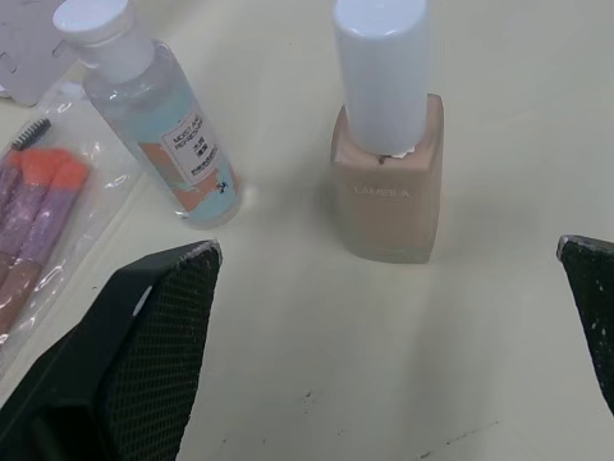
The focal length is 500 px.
Q1. I need the actual distance from the bottles near (164, 127) to pixel (12, 346), not the on-screen one. (in centimetres)
A1. 11.6

Q2. I need the actual distance from pixel (546, 197) to pixel (311, 191), not the on-screen one. (in centimetres)
A2. 10.0

Q3. I need the actual distance from pixel (275, 233) to pixel (499, 194), not the on-screen one. (in centimetres)
A3. 9.6

Q4. I need the actual distance from pixel (315, 178) to pixel (383, 384), not the on-screen one. (in centimetres)
A4. 9.6

Q5. Nearer to camera: pixel (275, 233), or the bottles near (164, 127)?
A5. bottles near (164, 127)

Q6. I need to know: is pixel (499, 194) over 50 centimetres from the camera? Yes or no?
A6. no

Q7. How far away does pixel (546, 197) sit from the point where this was shot? (in centimetres)
A7. 20.1

Q8. Where along the depth axis is pixel (12, 346), counting from the camera? (in centimetres)
A8. 21.5

